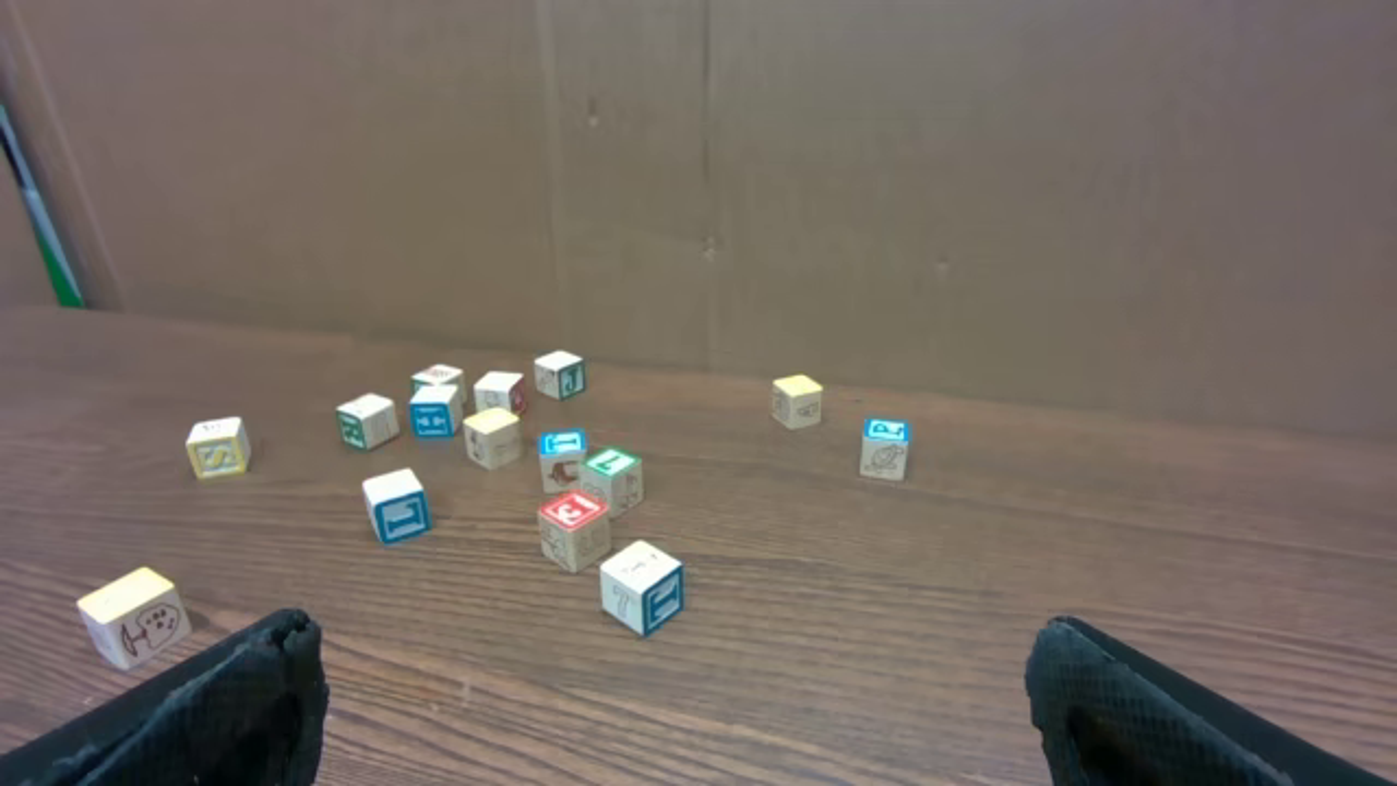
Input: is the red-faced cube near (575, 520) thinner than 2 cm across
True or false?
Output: false
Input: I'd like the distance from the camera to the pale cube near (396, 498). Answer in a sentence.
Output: Along the camera's viewing axis, the pale cube near (396, 498) is 41.8 cm out.
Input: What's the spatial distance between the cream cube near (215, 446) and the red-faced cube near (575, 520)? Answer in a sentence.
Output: A straight line from the cream cube near (215, 446) to the red-faced cube near (575, 520) would be 28.5 cm long.
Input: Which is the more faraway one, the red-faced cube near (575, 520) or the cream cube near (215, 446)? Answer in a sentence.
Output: In this photo, of the red-faced cube near (575, 520) and the cream cube near (215, 446), the more distant one is the cream cube.
